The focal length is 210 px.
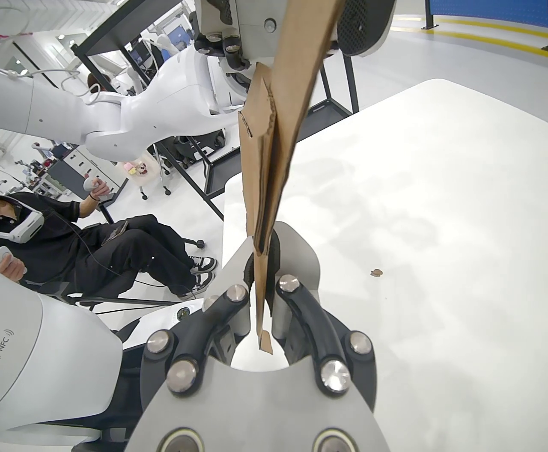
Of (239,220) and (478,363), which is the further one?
(239,220)

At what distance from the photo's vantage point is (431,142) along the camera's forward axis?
1.178 feet

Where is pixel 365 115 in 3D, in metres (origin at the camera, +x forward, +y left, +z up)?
(0.496, -0.240, 0.265)

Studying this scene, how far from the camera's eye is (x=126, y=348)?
63.4 centimetres

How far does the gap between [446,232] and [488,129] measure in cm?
23.5

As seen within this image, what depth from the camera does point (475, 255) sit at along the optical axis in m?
0.229

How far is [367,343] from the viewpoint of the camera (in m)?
0.065

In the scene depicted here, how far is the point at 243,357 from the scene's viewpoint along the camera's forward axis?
0.915 feet

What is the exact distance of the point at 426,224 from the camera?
278mm

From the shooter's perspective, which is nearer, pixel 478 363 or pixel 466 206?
pixel 478 363

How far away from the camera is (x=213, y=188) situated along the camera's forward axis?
98.4 cm

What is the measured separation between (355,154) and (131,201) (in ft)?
8.080

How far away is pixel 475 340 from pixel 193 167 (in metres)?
2.323

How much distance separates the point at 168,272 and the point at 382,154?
91.5cm

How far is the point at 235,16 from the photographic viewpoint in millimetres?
122

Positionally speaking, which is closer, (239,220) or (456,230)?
(456,230)

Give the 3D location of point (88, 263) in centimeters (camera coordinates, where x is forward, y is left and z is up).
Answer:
(82.4, 73.4, -16.0)
